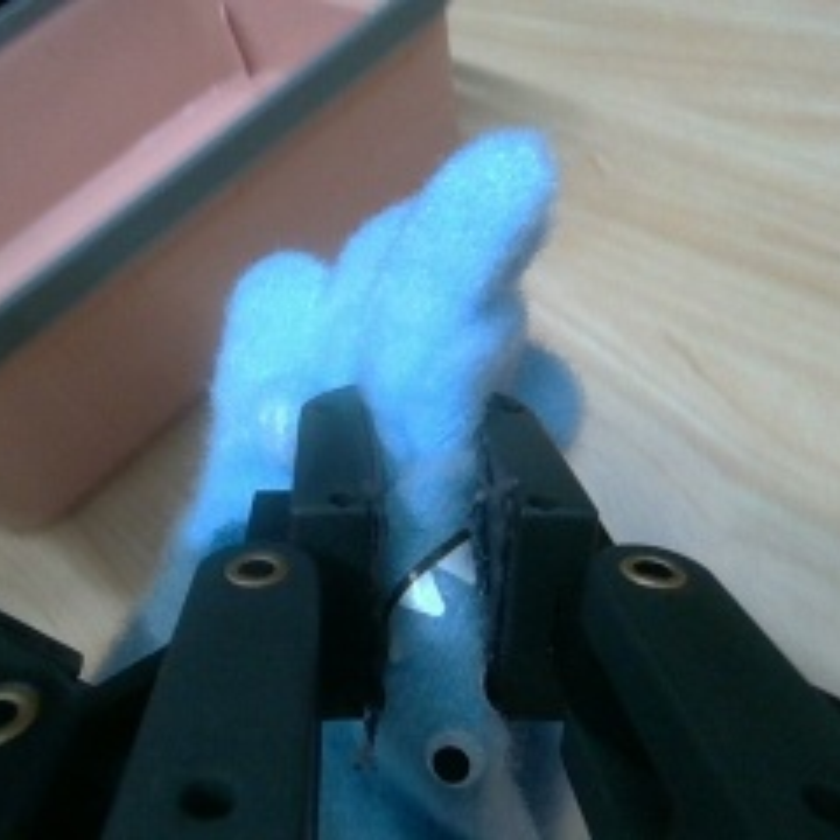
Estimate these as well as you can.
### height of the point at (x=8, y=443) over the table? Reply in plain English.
Relative to the table, the height of the point at (x=8, y=443) is 4.6 cm.

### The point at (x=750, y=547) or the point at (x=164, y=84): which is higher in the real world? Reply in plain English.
Of the point at (x=750, y=547) and the point at (x=164, y=84), the point at (x=164, y=84) is higher.

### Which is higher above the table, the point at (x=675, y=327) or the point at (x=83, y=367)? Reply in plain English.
Of the point at (x=675, y=327) and the point at (x=83, y=367), the point at (x=83, y=367) is higher.

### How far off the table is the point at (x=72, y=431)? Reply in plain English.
Measured up from the table, the point at (x=72, y=431) is at 3.2 cm.

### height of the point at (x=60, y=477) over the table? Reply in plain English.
Measured up from the table, the point at (x=60, y=477) is at 1.8 cm.

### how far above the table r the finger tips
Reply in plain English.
The fingertips are 11.4 cm off the table.

